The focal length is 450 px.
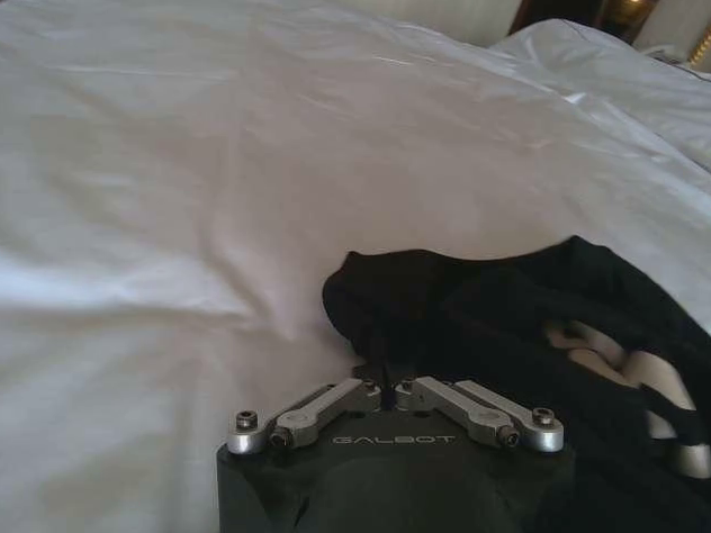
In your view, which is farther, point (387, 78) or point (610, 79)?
point (610, 79)

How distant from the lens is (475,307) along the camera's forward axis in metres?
0.251

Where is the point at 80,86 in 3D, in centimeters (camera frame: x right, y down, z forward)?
(-24.6, -16.1, 39.5)

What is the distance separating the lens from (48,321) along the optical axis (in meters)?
0.198

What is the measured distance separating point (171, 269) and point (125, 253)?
26 millimetres

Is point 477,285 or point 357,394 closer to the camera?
point 357,394

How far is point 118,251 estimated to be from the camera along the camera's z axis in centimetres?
23.7

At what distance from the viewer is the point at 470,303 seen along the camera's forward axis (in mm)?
252

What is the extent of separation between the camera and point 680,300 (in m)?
0.376

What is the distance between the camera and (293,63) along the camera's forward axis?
1.911ft

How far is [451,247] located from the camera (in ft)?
1.096

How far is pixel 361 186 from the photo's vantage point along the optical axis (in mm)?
373

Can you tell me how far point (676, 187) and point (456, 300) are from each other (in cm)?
51.2

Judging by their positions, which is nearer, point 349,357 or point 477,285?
point 349,357

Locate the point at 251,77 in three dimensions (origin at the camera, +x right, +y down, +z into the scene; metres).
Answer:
(-0.116, -0.211, 0.495)

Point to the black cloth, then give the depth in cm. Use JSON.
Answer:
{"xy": [444, 323], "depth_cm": 23.6}

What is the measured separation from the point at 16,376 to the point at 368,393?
0.142m

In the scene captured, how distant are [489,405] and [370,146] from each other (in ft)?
1.128
